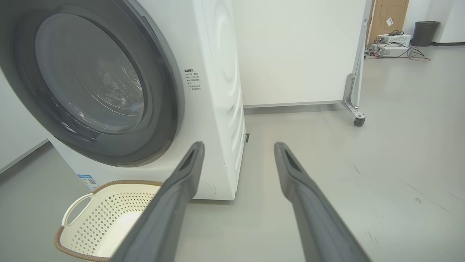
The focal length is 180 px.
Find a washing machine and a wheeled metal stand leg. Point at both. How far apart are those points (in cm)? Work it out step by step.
Washing machine: at (120, 66), depth ~ 42.7 cm
Wheeled metal stand leg: at (352, 108), depth ~ 95.6 cm
Difference across the image ~ 92.8 cm
Depth difference = 95.6 - 42.7 = 52.9 cm
Straight-line distance = sqrt(difference across the image**2 + depth difference**2) = sqrt(92.8**2 + 52.9**2) = 106.8 cm
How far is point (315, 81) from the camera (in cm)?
97.4
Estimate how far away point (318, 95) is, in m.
1.017
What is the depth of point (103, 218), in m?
0.580
